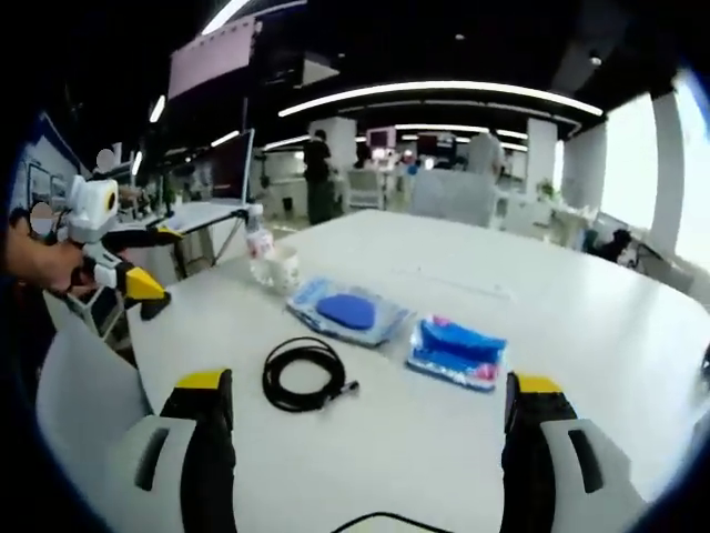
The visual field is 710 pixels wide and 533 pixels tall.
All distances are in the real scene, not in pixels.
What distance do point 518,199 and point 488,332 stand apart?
287.9 cm

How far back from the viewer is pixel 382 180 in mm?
2935

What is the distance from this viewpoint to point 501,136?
4352 mm

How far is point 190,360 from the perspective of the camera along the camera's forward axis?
0.276 metres

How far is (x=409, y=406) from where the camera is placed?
0.784ft

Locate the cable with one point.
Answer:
(303, 373)

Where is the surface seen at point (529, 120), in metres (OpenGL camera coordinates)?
(3.706, 3.401, -3.532)

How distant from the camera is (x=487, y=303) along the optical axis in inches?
16.84

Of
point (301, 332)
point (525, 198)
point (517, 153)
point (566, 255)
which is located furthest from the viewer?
point (517, 153)

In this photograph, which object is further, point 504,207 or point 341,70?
point 341,70

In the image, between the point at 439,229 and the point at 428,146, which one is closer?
the point at 439,229

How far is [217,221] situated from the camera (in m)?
0.567

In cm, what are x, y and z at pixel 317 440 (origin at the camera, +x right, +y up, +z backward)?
(-5.1, -17.9, -19.8)

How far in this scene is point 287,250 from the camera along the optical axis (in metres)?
0.482

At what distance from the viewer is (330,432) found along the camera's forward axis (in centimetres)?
20.8

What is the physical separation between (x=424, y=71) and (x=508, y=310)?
4.223 metres

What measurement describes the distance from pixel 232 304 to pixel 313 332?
0.203 meters

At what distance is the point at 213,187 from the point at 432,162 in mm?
3127
